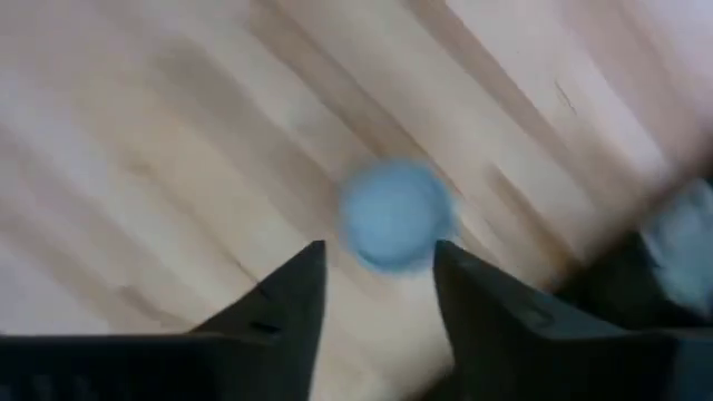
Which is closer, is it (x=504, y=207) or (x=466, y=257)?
(x=466, y=257)

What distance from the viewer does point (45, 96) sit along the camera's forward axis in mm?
267

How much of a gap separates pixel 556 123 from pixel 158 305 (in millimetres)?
326

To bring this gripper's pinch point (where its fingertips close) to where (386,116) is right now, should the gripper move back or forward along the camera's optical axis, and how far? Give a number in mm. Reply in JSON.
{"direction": "forward", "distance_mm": 141}

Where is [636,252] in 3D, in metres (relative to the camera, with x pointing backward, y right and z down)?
(-0.247, 0.193, 0.036)

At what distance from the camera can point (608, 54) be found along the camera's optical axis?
0.762 ft

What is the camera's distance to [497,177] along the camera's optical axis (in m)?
0.252

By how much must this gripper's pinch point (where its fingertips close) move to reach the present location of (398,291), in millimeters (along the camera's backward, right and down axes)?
(-163, 22, 49)

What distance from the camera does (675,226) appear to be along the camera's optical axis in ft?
0.787

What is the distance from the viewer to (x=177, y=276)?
0.936 feet

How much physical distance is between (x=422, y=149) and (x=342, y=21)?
0.101 meters

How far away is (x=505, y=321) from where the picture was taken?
68mm

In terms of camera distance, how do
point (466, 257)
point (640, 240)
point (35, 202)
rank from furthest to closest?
point (35, 202), point (640, 240), point (466, 257)

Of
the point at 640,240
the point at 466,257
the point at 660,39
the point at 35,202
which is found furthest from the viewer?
the point at 35,202

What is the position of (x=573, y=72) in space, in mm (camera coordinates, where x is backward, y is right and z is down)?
(-236, 142, -83)

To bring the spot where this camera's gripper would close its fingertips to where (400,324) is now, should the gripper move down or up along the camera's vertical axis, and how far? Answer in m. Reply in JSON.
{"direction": "down", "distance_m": 0.076}

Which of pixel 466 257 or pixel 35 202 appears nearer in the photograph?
pixel 466 257

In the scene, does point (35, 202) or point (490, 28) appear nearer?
point (490, 28)

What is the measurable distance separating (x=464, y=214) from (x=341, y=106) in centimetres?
11.4

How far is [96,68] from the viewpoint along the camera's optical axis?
0.853 ft

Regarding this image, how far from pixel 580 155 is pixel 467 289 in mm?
212

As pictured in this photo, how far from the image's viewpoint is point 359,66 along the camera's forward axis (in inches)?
9.69

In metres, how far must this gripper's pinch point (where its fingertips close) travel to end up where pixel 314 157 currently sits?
0.163

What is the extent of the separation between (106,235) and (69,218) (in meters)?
0.032

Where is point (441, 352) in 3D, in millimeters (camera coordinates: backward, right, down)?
(-278, 67, 117)

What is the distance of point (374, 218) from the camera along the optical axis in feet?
0.704

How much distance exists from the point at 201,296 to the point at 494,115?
0.256m
